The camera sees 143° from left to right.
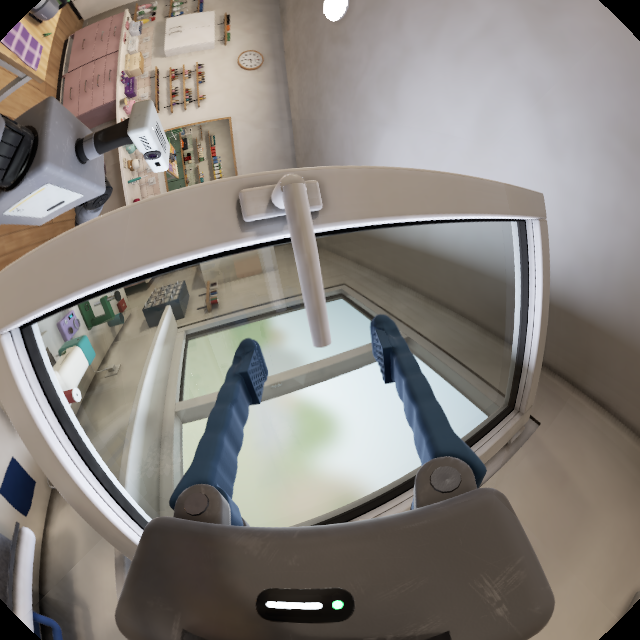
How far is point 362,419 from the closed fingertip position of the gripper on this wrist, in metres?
0.690

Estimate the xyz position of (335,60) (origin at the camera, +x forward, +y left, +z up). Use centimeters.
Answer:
(121.3, -11.7, 195.7)

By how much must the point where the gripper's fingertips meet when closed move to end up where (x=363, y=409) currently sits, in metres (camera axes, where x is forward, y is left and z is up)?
(0.642, -0.149, -0.281)

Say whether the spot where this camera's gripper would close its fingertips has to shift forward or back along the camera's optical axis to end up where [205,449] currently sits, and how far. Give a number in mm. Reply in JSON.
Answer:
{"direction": "back", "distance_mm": 89}

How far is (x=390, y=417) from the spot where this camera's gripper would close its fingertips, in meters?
0.705

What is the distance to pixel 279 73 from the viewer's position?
195.3cm

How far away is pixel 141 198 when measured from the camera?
205.0cm

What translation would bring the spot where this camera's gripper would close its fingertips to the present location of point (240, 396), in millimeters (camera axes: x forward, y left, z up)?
(-47, 41, -21)

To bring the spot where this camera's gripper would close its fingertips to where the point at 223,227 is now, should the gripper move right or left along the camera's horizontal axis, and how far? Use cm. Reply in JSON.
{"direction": "left", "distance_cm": 7.7}

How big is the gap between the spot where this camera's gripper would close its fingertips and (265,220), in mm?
116

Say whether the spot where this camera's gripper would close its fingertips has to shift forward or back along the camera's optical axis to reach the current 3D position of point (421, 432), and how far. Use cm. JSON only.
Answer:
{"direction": "back", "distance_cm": 9.3}

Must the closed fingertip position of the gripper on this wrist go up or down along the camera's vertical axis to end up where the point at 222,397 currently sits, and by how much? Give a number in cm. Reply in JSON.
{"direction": "down", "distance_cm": 2.0}

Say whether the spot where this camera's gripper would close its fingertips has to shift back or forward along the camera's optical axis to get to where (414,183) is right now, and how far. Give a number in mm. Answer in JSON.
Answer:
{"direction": "forward", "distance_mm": 70}

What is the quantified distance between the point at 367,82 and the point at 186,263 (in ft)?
5.636

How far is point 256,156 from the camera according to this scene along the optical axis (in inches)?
93.16

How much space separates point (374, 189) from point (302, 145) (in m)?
2.666

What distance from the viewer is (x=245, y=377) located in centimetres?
14.0

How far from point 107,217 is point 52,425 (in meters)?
0.259

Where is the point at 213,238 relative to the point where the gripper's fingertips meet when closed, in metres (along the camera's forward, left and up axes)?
(0.015, 0.085, 0.087)

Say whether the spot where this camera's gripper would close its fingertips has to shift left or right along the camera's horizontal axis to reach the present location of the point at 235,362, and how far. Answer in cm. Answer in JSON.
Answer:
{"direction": "left", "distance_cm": 5.2}
